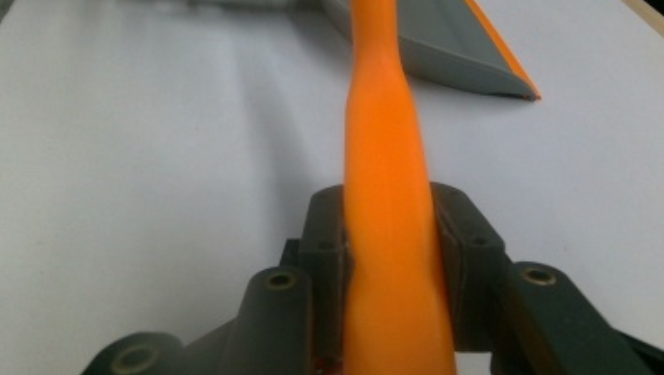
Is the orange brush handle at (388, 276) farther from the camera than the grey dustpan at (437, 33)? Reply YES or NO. NO
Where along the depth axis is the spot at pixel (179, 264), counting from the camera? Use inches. The camera is separated from the spot at pixel (179, 264) by 5.8 in.
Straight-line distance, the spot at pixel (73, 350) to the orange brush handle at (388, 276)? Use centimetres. The Euclidean distance from the spot at pixel (73, 350) to the orange brush handle at (388, 276) measures 10.9 cm.
